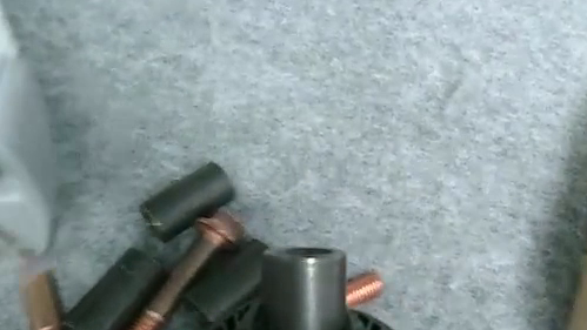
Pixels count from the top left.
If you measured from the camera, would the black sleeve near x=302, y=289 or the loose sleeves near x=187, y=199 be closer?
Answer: black sleeve
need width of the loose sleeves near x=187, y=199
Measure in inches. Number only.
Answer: 0.7
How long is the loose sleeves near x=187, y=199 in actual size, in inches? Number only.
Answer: 1.4
